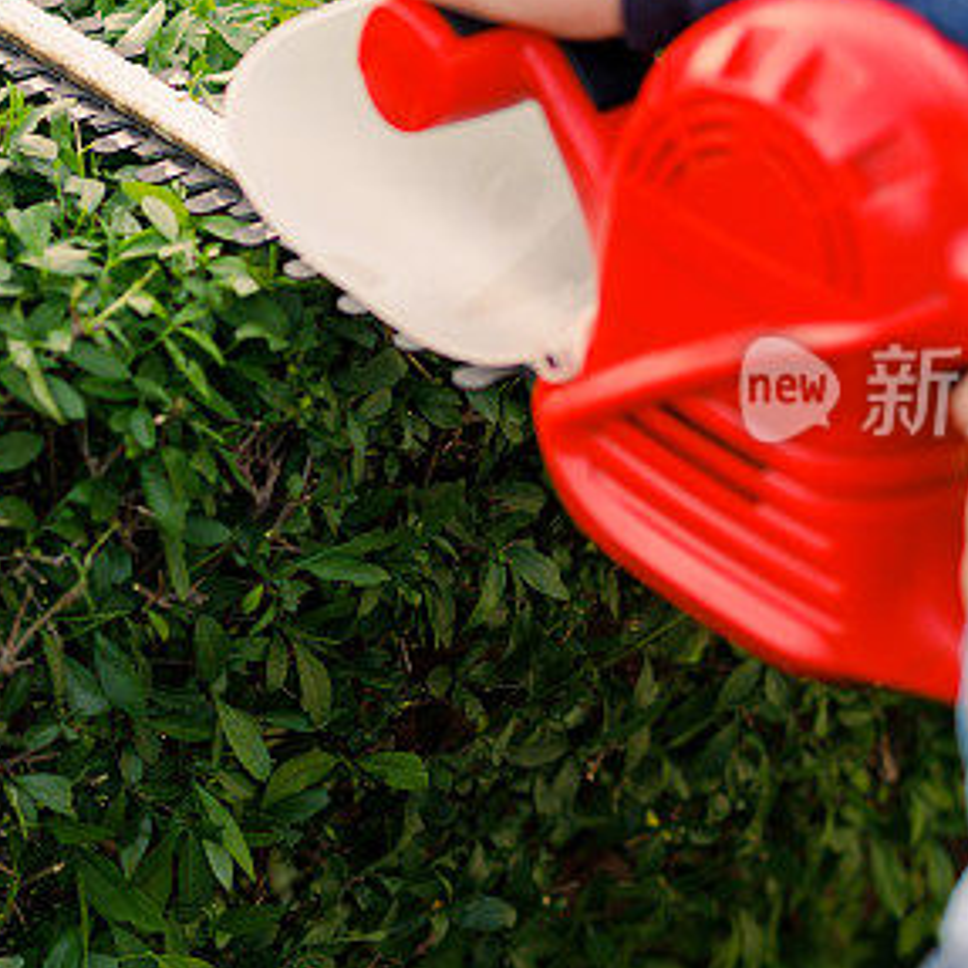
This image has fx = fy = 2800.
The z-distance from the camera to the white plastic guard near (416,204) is 36 inches.
